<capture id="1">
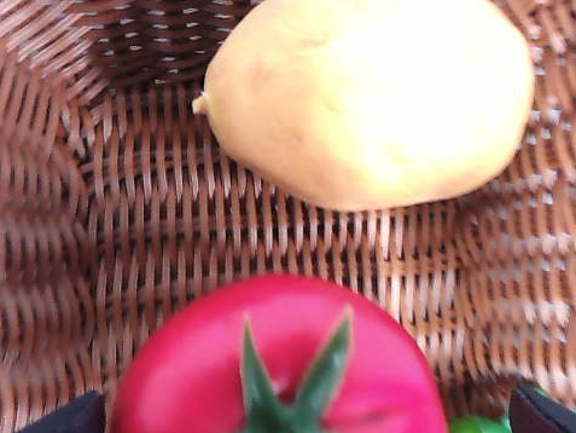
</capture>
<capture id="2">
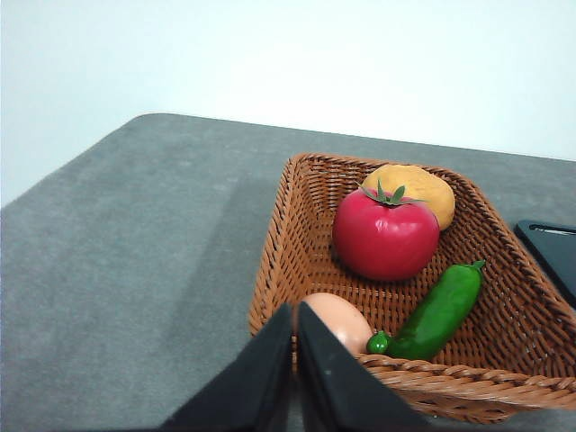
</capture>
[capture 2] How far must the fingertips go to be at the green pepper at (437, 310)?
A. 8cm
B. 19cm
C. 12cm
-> B
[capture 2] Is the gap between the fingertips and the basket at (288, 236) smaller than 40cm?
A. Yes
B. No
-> A
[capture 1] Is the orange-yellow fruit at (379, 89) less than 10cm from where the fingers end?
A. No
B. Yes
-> B
